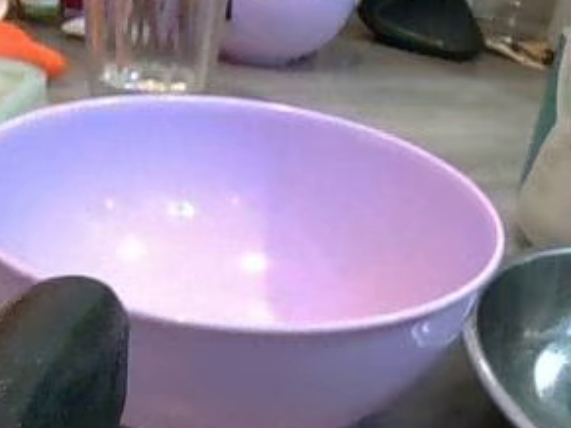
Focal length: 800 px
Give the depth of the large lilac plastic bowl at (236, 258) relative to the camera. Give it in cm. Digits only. 26.2
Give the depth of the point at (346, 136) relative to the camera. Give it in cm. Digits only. 26.7
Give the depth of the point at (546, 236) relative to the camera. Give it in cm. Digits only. 32.9
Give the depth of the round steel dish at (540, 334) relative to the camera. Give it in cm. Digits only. 24.9
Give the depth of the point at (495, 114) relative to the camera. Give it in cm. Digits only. 54.4
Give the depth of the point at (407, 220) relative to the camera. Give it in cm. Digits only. 24.8
